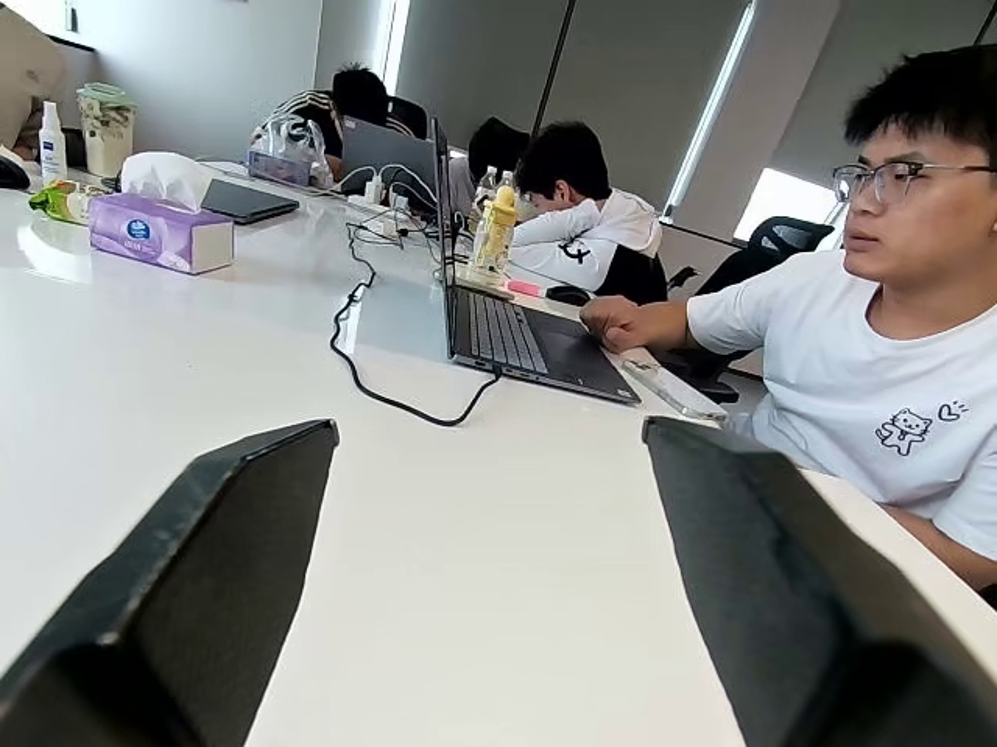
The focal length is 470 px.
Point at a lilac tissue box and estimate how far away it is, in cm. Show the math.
Position in the image: (153, 232)
Opposite edges: (154, 264), (167, 205)
Size in the image = sqrt((167 - 154)**2 + (264 - 205)**2) = 60 px
Real size ~ 7.3 cm
Depth = focal length * real size / size in the image = 470 * 7.3 / 60 = 57.2 cm
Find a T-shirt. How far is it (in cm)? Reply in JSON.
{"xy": [891, 416], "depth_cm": 62.4}
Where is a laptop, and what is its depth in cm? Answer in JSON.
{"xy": [546, 349], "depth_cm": 69.1}
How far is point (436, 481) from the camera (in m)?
0.352
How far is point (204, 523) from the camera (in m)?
0.061
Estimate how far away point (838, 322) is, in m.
0.697
